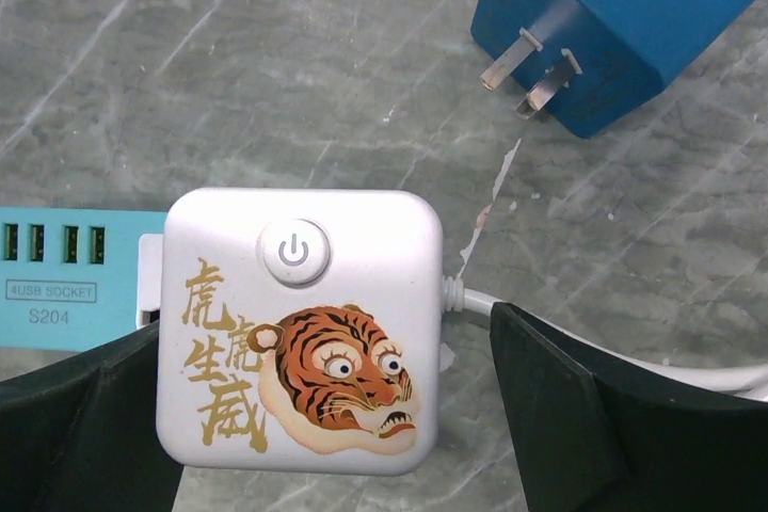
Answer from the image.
Looking at a see-through print of this image from behind, is the teal USB socket block at (x=52, y=277) to the right or left of the blue cube plug?
right
Gripper's trailing side when heading for the blue cube plug, camera view: right or left?
left
Scanning this image right to left, as in Arabic, would you reach the teal USB socket block at (x=52, y=277) after or before the centre?
after
